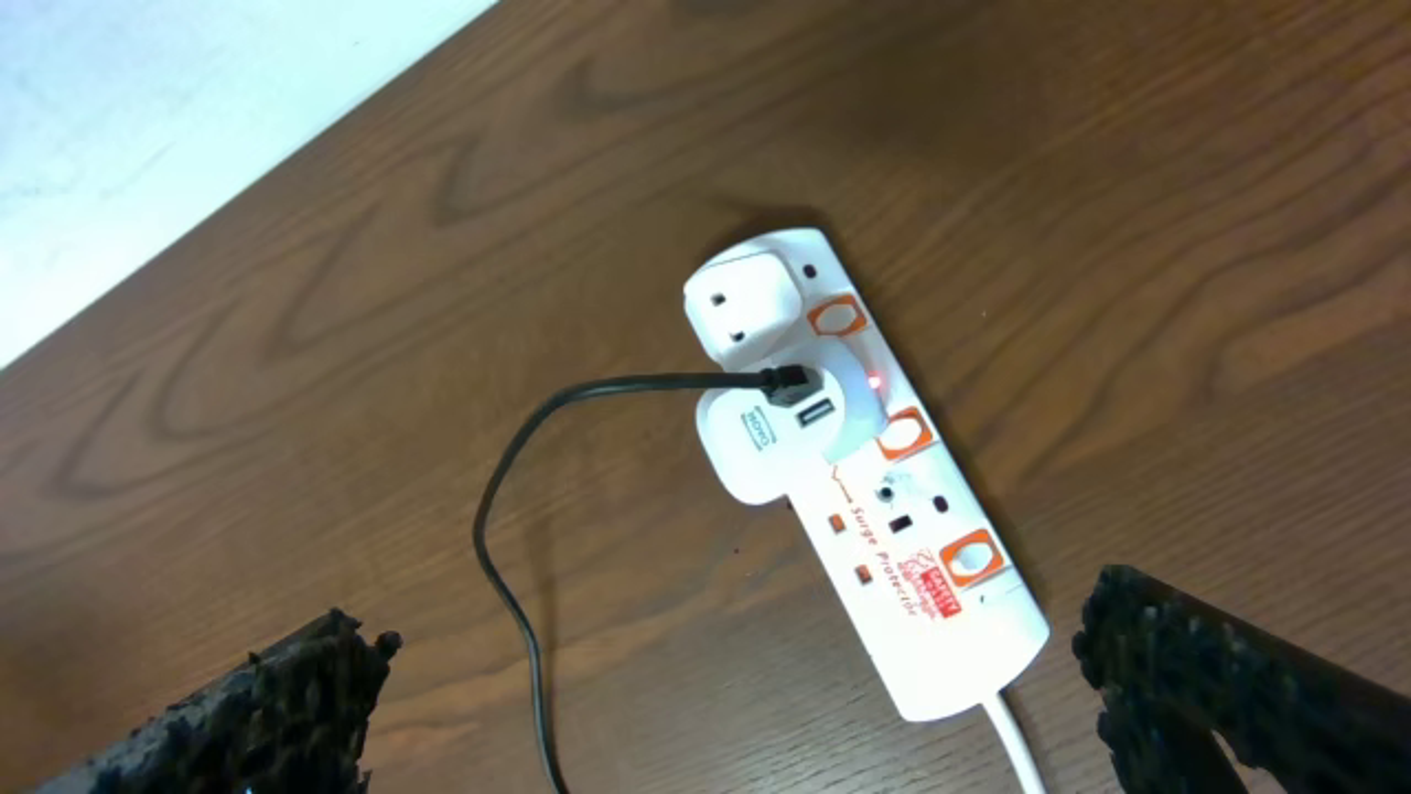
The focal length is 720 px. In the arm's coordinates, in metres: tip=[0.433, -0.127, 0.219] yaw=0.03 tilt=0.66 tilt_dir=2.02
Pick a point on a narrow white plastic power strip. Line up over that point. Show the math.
Narrow white plastic power strip: pixel (918, 563)
Going straight down, the gripper lands at: (853, 559)
Gap right in the image ≈ 0.025 m
Gap up in the image ≈ -0.001 m
Image right, in the arm's axes = (cos(yaw), sin(yaw)) = (cos(0.03), sin(0.03)) = (1.000, 0.030)
Image up, in the arm's axes = (-sin(yaw), cos(yaw)) = (-0.030, 1.000)
Move = gap right · image right + gap up · image up = 0.025 · (1.000, 0.030) + (-0.001) · (-0.030, 1.000) = (0.025, 0.000) m
New position = tip + move = (0.433, -0.127) + (0.025, 0.000) = (0.458, -0.127) m
Length of the move = √(0.025² + 0.000²) = 0.025 m
Lined up before moving (within 0.02 m)? 0.025 ≥ 0.02, so no
